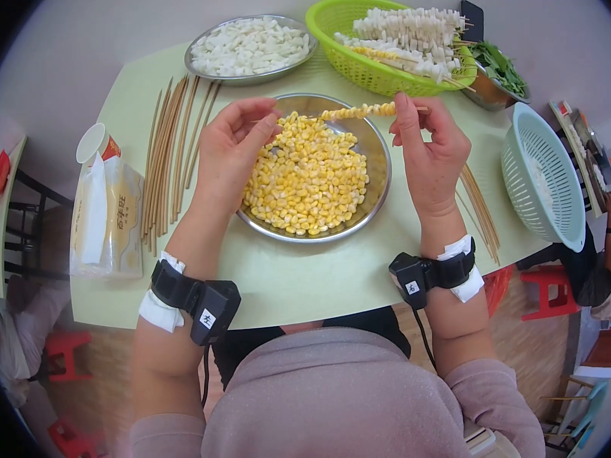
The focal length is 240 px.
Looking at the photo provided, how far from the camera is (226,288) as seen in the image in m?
0.19

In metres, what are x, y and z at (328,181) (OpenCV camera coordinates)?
(0.029, -0.060, 0.291)

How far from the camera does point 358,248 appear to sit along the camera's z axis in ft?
0.95

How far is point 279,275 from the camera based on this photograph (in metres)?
0.28

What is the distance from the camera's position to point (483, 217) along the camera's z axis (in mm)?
315

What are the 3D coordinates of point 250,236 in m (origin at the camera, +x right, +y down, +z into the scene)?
(-0.066, 0.010, 0.281)

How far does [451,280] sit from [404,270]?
0.06 m

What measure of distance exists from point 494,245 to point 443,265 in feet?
0.63

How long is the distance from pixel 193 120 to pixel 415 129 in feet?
1.04

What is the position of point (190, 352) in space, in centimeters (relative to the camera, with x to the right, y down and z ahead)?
(-12.1, 12.7, 19.8)

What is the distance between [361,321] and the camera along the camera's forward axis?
1.628ft

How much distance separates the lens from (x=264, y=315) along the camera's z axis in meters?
0.27

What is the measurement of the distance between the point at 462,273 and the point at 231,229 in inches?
10.86

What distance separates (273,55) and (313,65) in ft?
0.26

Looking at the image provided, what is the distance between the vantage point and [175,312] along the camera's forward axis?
7.45 inches

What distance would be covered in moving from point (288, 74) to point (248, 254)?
0.32 m

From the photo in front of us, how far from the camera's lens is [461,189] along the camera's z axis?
325 mm

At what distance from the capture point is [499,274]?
0.95 metres
